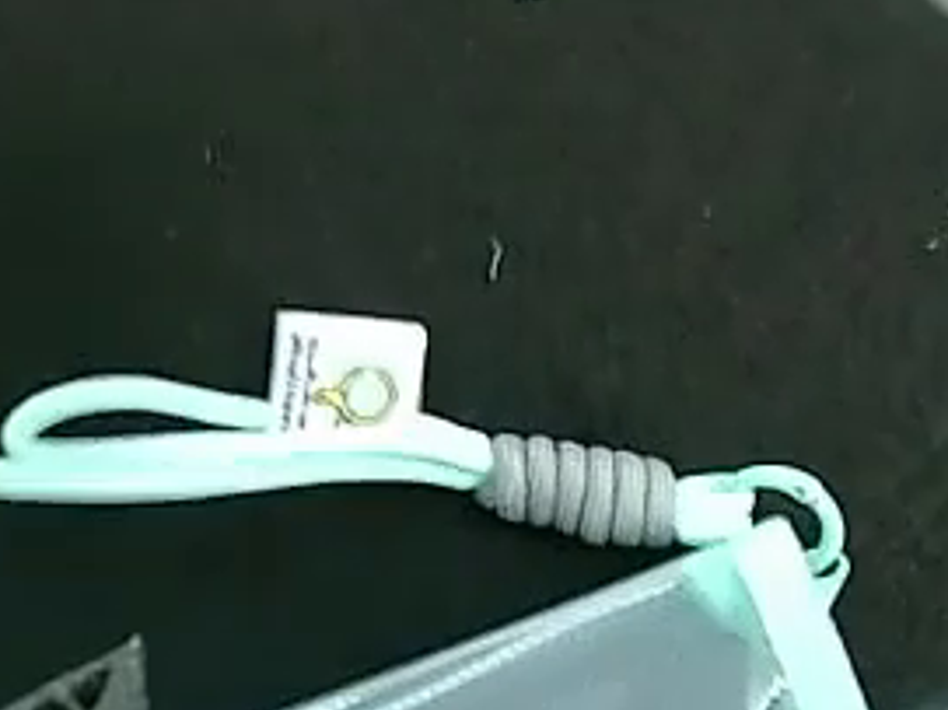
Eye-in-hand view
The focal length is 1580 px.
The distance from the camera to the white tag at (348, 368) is 31 cm.
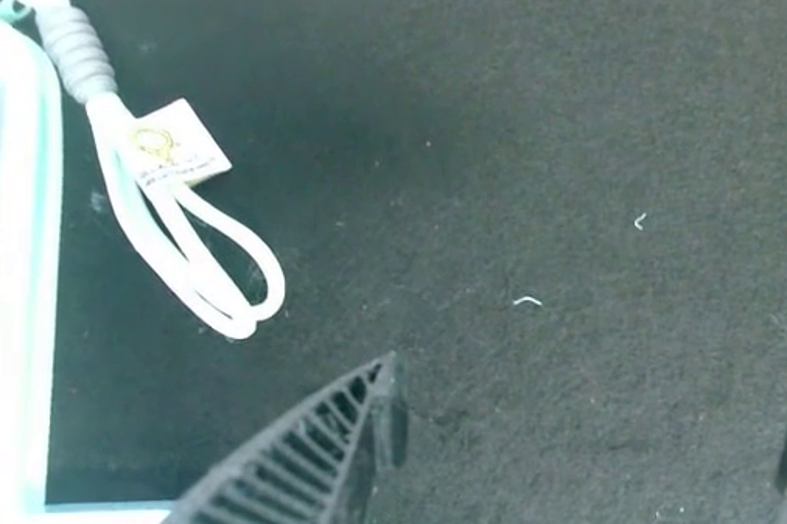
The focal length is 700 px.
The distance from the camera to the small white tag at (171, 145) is 25 cm.
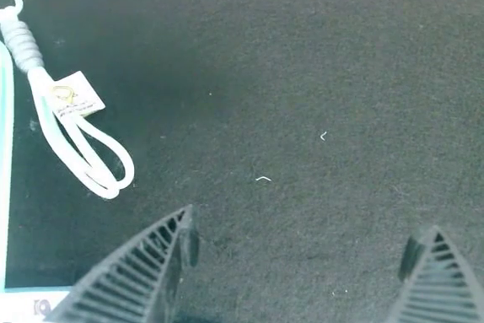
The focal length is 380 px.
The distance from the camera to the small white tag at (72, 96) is 25 cm.
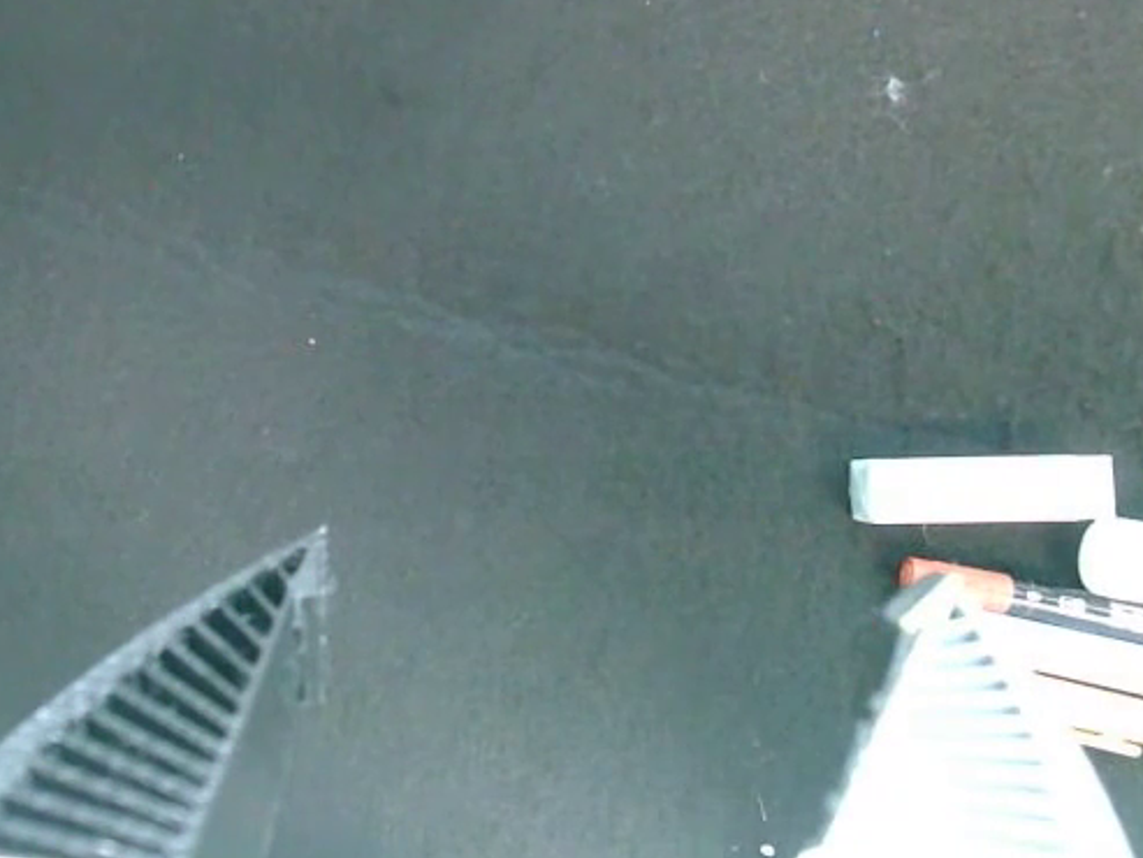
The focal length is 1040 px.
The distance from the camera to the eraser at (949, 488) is 26 cm.
